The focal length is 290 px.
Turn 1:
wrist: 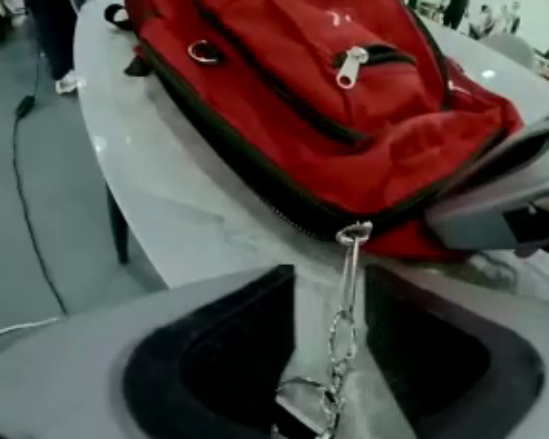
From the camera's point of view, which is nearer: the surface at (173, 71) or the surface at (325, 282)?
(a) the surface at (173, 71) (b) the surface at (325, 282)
(b)
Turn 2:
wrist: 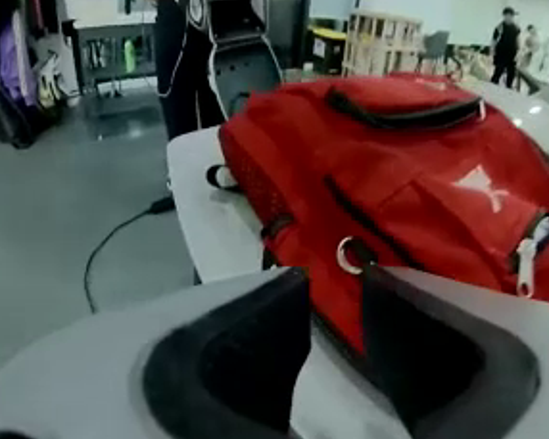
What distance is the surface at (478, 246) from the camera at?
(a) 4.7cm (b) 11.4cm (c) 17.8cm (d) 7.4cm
(c)
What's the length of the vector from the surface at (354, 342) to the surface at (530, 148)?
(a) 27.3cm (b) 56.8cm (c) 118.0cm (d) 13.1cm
(a)
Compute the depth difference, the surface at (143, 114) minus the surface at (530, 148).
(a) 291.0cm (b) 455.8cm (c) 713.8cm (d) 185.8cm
(d)
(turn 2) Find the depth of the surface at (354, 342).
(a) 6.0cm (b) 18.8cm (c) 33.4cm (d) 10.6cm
(b)
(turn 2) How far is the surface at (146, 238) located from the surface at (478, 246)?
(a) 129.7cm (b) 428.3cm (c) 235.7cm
(a)
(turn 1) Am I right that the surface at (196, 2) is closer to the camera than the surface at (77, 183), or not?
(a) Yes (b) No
(a)
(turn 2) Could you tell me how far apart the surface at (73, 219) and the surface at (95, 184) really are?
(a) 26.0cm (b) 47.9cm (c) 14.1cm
(a)
